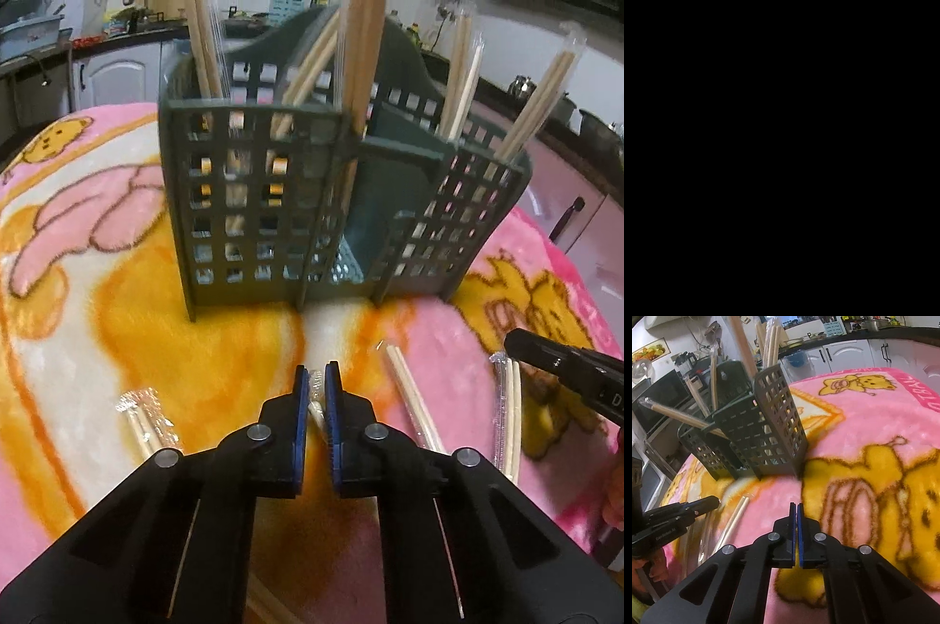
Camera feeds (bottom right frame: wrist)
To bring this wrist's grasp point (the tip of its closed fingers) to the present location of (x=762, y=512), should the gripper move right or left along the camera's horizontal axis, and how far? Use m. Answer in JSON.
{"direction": "left", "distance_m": 0.036}

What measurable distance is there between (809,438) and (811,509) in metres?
0.115

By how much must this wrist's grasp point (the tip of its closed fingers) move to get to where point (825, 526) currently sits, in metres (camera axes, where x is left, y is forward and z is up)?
(-0.025, -0.009, -0.013)

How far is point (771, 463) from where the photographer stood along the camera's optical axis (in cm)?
17.2

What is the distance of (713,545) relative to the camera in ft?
0.500

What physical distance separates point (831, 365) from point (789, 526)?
1364mm

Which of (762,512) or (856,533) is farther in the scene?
(762,512)

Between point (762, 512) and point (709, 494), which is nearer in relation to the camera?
point (762, 512)

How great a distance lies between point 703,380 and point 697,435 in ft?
3.747

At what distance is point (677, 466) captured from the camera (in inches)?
35.66

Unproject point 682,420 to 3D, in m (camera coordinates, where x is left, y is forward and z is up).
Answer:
(0.132, 0.141, 0.062)

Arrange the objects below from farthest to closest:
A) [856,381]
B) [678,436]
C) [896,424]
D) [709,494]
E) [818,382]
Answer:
[818,382]
[856,381]
[709,494]
[678,436]
[896,424]

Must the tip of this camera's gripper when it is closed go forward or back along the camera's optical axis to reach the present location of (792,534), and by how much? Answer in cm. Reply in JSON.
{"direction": "back", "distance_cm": 4.5}

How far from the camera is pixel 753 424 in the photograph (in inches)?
5.22

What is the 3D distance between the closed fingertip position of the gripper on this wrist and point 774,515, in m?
0.032

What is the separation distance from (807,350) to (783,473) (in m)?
1.301

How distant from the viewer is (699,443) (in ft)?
0.612

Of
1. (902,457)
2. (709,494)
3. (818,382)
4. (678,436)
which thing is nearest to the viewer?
(902,457)

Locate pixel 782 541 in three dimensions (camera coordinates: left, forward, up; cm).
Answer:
(0.2, 7.8, -4.2)

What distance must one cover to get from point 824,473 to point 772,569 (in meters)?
0.114

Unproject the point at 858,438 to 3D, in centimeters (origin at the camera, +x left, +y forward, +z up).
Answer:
(-9.4, 17.0, 4.1)

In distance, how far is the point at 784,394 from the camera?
0.478ft

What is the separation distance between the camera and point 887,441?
144 mm

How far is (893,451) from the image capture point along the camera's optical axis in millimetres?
131

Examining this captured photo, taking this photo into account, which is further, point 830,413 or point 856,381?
point 856,381

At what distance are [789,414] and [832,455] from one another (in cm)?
7.1

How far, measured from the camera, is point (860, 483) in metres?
0.129
